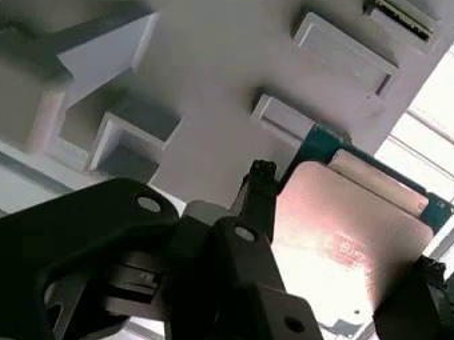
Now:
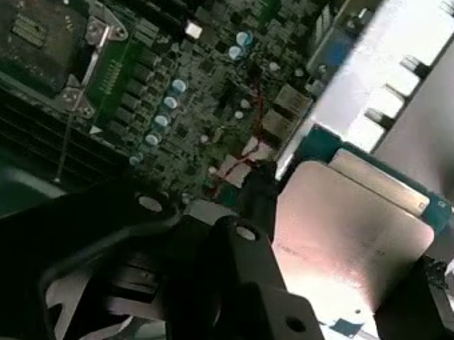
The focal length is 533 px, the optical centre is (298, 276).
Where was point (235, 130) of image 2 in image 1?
out of view
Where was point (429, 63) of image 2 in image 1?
out of view
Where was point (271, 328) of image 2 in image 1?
on the gripper
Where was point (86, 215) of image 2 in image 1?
on the gripper
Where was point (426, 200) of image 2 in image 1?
moved
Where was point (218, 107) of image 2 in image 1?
out of view
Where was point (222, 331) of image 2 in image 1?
on the gripper
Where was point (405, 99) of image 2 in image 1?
out of view
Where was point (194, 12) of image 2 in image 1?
out of view
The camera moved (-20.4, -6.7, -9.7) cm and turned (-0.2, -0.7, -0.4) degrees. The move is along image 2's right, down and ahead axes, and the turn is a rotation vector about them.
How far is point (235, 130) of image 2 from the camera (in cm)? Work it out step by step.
In image 1: out of view, so can't triangulate
Depth: about 34.4 cm
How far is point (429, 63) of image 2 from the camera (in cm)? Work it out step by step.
In image 1: out of view, so can't triangulate
Depth: about 33.9 cm
